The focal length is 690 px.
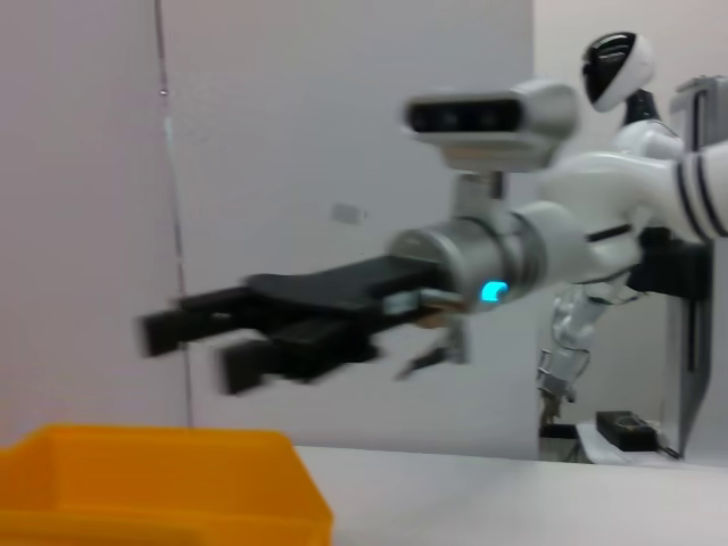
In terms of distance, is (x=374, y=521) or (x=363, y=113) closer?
(x=374, y=521)

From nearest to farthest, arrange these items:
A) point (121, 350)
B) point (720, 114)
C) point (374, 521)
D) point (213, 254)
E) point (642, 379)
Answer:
1. point (374, 521)
2. point (121, 350)
3. point (213, 254)
4. point (720, 114)
5. point (642, 379)

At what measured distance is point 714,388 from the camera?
5.978 ft

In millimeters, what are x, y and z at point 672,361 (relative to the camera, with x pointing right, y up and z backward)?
(883, -237, -1949)

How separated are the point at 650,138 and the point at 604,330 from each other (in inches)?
32.30

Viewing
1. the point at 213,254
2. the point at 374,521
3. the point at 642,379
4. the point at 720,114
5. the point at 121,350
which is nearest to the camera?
the point at 374,521

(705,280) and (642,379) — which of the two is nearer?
(705,280)

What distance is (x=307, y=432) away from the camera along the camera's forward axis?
0.784 m

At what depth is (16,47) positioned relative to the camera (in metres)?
0.546

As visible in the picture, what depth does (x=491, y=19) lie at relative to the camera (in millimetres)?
690

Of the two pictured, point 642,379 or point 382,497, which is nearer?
point 382,497

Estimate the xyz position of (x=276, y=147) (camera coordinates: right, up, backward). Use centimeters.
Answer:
(-8.5, 13.9, -74.4)

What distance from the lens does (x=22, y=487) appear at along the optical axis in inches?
18.59

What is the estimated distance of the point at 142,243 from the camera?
71.7 centimetres

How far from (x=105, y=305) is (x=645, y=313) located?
80.69 inches

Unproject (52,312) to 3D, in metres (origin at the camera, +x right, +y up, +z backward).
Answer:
(-0.254, -0.030, -0.585)

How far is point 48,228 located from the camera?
580 millimetres

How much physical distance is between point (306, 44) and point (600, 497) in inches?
20.74

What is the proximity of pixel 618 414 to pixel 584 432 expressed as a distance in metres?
0.121

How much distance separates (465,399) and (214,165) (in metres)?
0.374

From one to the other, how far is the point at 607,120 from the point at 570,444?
3.544ft

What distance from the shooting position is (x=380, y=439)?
770mm

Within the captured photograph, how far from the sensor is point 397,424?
76.5 cm
